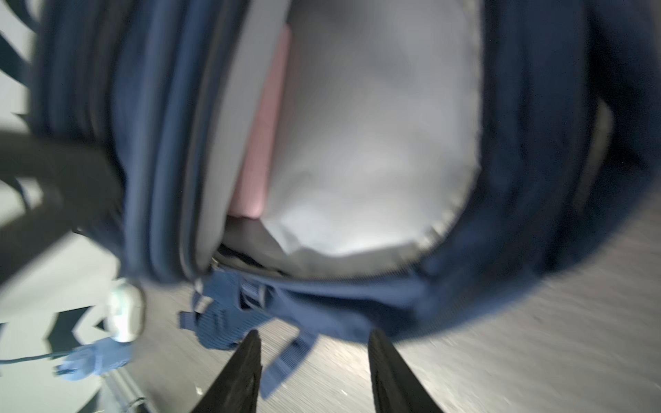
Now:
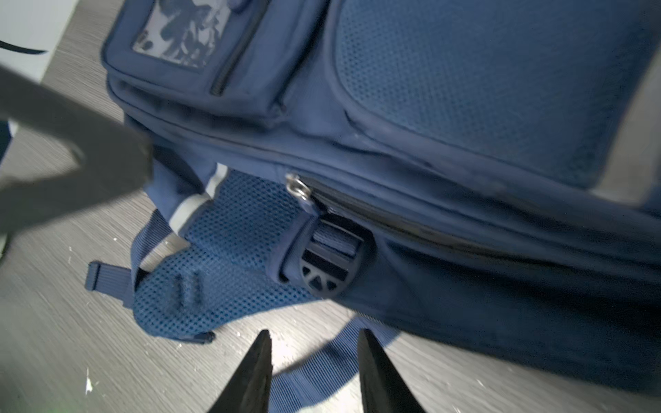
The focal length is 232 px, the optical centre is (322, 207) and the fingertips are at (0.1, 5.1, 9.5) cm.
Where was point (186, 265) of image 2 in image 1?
[216, 308]
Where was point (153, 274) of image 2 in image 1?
[203, 315]
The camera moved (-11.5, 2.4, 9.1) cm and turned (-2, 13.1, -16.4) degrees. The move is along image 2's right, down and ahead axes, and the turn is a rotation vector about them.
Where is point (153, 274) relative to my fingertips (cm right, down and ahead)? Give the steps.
Match in image 1: (203, 315)
Lens distortion: small, but non-square pixels can throw off triangulation
Depth ≈ 17.4 cm
Right of the camera ≈ -12.7 cm
Down from the camera ≈ 4.7 cm
Offset = (right, down, depth) - fingertips = (-12.7, 4.7, 17.4) - (0.1, 5.1, 9.5) = (-12.8, -0.4, 7.9) cm
Would the fingertips close on that exact spot? no
